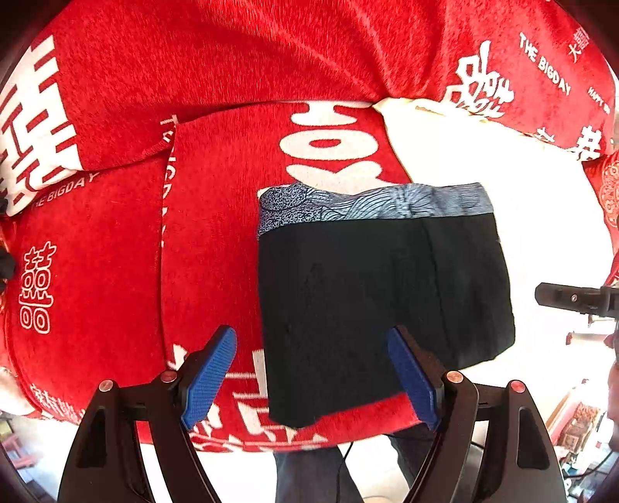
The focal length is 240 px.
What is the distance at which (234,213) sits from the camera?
275 millimetres

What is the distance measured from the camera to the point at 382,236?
19.7 centimetres

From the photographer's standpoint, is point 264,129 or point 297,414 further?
point 264,129

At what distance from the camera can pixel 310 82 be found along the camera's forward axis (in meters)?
0.271

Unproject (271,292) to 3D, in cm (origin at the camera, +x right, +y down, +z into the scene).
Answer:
(-3.0, 2.3, 17.9)

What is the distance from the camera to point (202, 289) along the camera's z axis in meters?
0.255

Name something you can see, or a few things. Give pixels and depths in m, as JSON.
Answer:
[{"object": "folded black pants", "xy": [371, 294], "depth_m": 0.188}]

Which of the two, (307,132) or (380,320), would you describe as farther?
(307,132)

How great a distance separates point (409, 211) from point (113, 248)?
0.387 m

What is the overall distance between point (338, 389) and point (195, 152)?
359 millimetres

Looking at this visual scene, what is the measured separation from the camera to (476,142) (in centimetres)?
32.9

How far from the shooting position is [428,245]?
20.4 centimetres

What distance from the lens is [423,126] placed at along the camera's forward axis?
0.318 metres

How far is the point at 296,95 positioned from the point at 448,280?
31.9 centimetres

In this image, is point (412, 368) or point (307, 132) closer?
point (412, 368)

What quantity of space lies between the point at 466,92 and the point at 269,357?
48.7 cm

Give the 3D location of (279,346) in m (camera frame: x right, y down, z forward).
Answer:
(-0.024, 0.064, 0.173)

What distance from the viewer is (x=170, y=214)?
287 millimetres
